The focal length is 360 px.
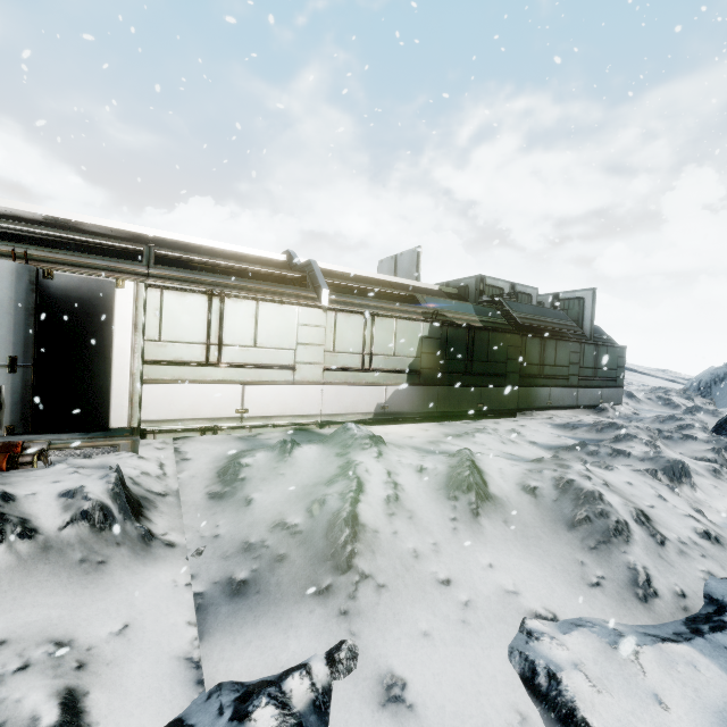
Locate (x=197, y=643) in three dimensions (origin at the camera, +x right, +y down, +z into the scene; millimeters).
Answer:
(-1440, 2424, 3146)

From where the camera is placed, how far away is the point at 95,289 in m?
6.38

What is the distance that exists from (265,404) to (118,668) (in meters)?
5.30

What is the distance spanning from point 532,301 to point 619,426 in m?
6.97

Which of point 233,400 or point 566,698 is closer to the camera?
point 566,698

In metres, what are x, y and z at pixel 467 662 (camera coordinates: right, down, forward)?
(0.90, 2.60, 3.16)

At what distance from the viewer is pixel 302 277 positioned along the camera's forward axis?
990 cm

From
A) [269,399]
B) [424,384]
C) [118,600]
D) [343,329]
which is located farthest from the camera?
[424,384]

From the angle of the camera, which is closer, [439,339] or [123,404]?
[123,404]

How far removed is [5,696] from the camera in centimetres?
230

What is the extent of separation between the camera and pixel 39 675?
8.09 ft

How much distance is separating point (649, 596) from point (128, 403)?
8242 millimetres

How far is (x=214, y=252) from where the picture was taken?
961 centimetres

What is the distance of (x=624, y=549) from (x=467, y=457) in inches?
91.3

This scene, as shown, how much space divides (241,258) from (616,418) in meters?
14.8

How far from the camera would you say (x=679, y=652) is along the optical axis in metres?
3.37

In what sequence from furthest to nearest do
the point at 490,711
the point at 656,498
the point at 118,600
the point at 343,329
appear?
the point at 343,329
the point at 656,498
the point at 118,600
the point at 490,711

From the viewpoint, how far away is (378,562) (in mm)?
3971

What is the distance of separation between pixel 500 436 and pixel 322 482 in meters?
5.36

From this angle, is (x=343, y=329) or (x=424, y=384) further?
(x=424, y=384)

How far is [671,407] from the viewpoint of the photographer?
1834 cm

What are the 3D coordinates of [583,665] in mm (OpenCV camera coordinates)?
(1907, 2617, 3154)

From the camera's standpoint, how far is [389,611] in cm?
351
